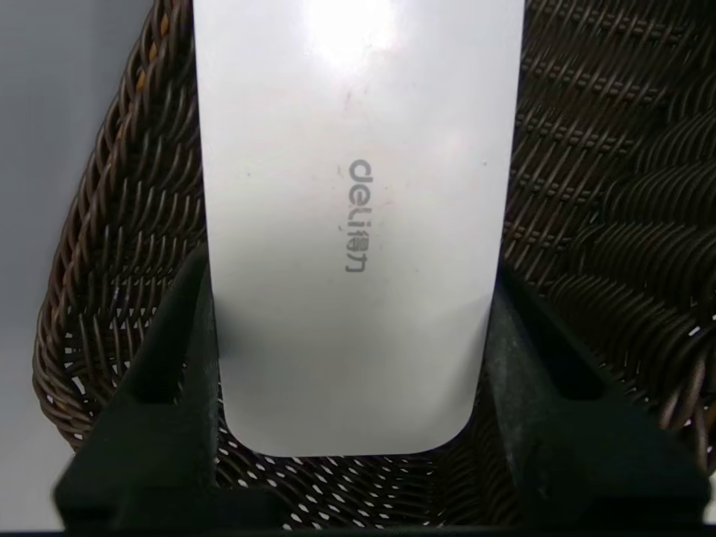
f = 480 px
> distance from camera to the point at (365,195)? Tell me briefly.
The point at (365,195) has a depth from the camera of 10.5 centimetres.
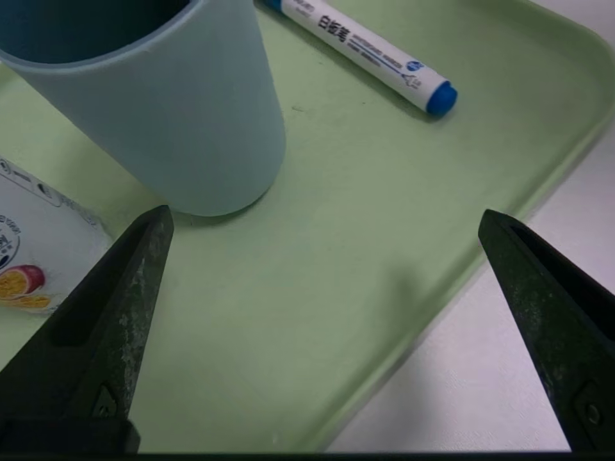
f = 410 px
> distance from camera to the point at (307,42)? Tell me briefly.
The point at (307,42) has a depth from the camera of 22.4 centimetres.
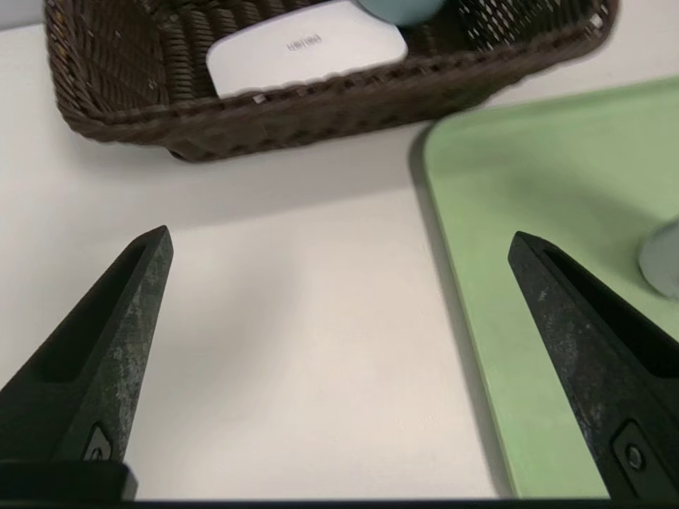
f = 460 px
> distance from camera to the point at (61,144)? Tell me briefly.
The point at (61,144) has a depth from the camera of 33.4 centimetres.
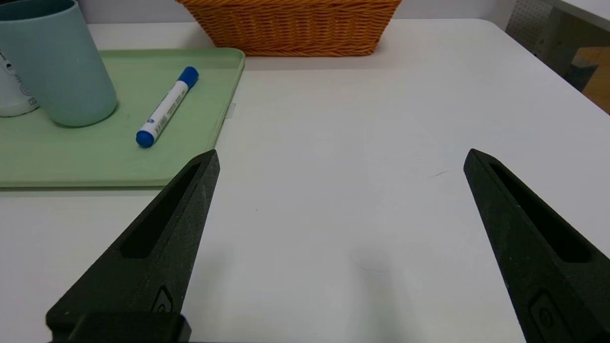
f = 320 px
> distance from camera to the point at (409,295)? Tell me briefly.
The point at (409,295) has a depth from the camera of 19.1 centimetres.
